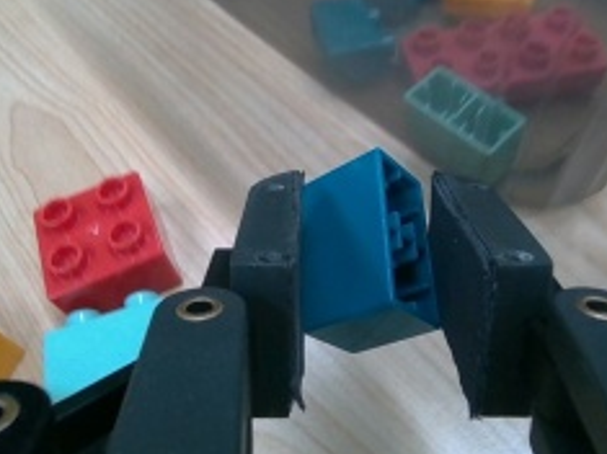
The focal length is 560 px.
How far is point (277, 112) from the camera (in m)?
0.203
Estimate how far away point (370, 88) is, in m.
0.182
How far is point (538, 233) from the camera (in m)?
0.164
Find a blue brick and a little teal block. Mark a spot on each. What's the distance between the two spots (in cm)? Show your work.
Blue brick: at (355, 42), depth ≈ 17.2 cm
Little teal block: at (365, 274), depth ≈ 9.2 cm
Offset across the image ≈ 5.9 cm
Depth offset = 17.2 − 9.2 = 8.0 cm
Total distance = √(offset across the image² + depth offset²) = √(5.9² + 8.0²) = 9.9 cm
